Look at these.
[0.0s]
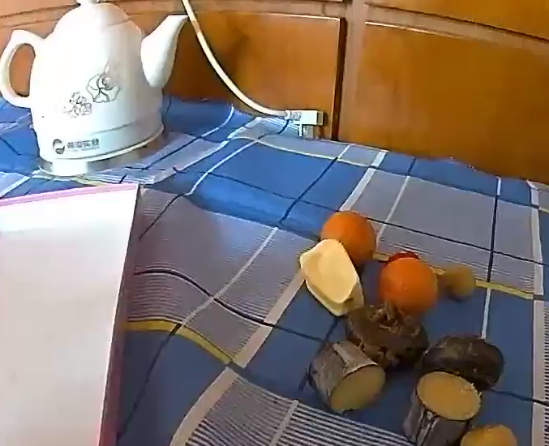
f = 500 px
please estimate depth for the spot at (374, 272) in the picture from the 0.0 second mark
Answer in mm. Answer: 356
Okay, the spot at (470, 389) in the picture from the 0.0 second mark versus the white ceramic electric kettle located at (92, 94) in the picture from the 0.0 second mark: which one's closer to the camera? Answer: spot at (470, 389) in the picture from the 0.0 second mark
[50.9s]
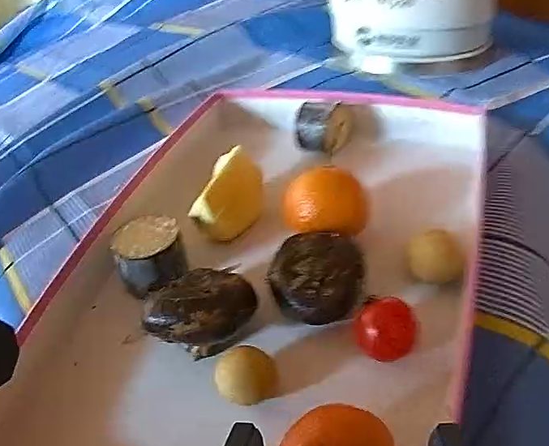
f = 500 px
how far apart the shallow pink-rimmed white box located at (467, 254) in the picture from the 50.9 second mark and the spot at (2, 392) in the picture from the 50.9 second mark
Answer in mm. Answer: 217
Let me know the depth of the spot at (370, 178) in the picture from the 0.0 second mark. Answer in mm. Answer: 492
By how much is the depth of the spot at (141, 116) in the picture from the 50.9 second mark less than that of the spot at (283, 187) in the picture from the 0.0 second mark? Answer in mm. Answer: 66
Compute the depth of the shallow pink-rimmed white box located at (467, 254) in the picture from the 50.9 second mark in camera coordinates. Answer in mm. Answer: 209
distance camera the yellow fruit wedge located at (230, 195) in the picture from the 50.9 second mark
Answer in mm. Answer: 257
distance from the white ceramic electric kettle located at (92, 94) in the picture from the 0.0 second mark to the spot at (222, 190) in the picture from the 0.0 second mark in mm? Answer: 171
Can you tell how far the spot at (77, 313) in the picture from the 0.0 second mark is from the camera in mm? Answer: 301
